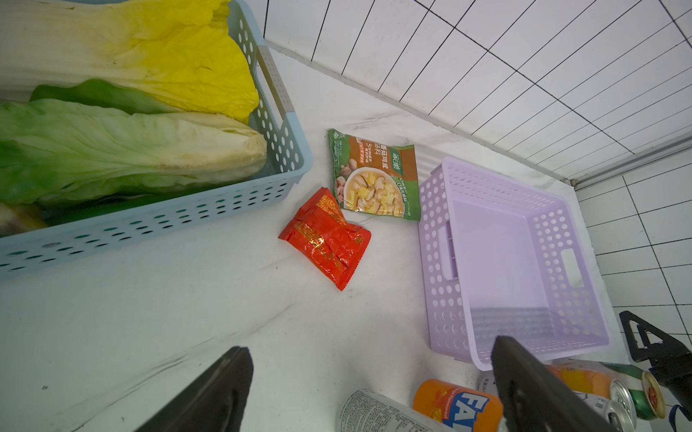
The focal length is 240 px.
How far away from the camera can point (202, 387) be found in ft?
0.218

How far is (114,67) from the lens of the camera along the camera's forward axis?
0.195 m

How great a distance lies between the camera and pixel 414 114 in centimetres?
50.0

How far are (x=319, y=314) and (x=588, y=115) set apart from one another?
0.664 meters

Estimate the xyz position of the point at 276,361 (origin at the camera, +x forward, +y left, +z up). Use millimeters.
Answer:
(250, 82, -140)

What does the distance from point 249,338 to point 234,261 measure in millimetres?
76

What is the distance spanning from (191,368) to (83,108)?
0.690 feet

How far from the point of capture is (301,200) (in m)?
0.318

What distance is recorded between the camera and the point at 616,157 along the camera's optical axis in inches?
25.31

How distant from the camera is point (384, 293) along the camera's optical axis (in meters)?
0.330

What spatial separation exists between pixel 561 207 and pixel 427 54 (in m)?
0.363

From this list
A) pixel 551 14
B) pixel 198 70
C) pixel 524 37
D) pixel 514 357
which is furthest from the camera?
pixel 524 37

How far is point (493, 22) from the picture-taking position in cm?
36.6

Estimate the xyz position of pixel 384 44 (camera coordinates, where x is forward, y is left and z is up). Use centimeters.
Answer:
(39.3, -4.6, 26.2)

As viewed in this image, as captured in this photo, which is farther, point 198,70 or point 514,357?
point 198,70

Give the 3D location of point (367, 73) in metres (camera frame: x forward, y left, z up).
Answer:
(0.436, -0.020, 0.240)

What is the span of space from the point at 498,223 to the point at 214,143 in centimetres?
49.8

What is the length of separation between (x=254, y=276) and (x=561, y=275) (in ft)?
1.730

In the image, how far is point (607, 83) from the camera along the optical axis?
0.452 m

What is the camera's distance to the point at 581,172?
70.7 centimetres

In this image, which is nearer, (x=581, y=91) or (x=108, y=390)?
(x=108, y=390)

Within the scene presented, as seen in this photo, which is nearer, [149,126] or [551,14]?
[149,126]

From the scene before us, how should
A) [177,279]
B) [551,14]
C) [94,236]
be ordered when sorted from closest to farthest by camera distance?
[94,236] < [177,279] < [551,14]
